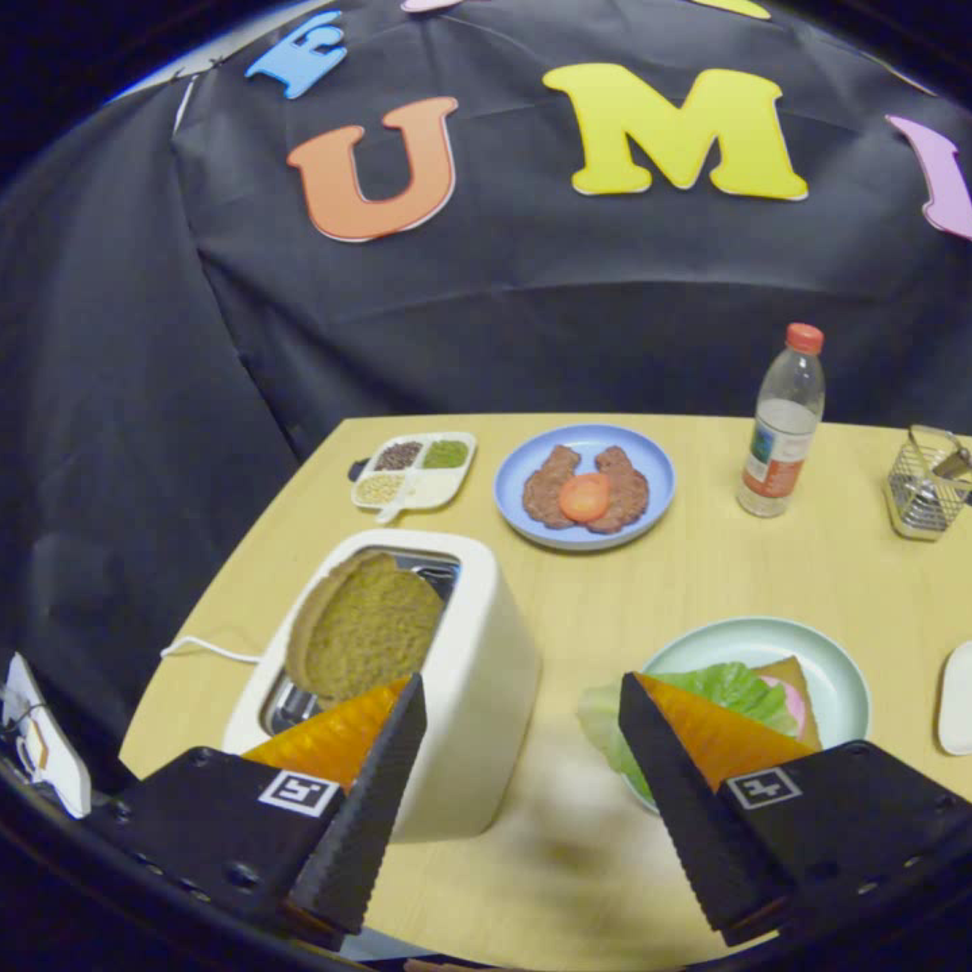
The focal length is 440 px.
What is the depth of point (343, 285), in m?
0.643
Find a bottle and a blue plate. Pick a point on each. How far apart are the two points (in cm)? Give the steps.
Bottle: pixel (791, 393), depth: about 32.6 cm
Blue plate: pixel (587, 440), depth: about 56.7 cm
Offset in the image plane: about 15.7 cm
Depth offset = 56.7 - 32.6 = 24.1 cm
Distance = sqrt(offset in the image plane^2 + depth offset^2) = sqrt(15.7^2 + 24.1^2) = 28.8 cm
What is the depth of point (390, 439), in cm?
64.9
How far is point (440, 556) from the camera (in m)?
0.242
